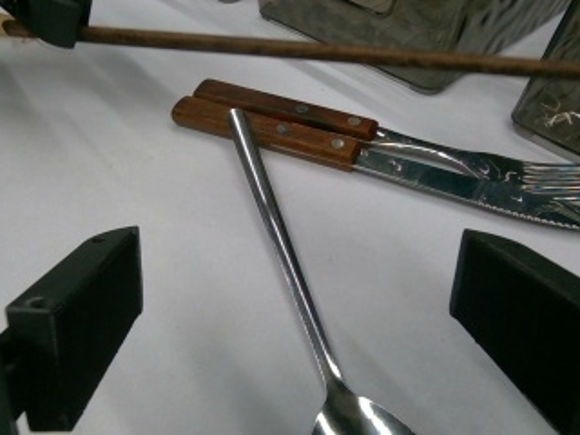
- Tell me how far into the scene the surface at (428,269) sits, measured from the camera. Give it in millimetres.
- 149 mm.
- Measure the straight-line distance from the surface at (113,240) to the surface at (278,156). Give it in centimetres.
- 11.8 cm.
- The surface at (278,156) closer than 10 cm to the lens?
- Nope.
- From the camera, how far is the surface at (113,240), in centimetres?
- 7.9 cm.
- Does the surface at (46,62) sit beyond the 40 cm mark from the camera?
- Nope.
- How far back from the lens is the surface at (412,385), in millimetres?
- 123 mm.
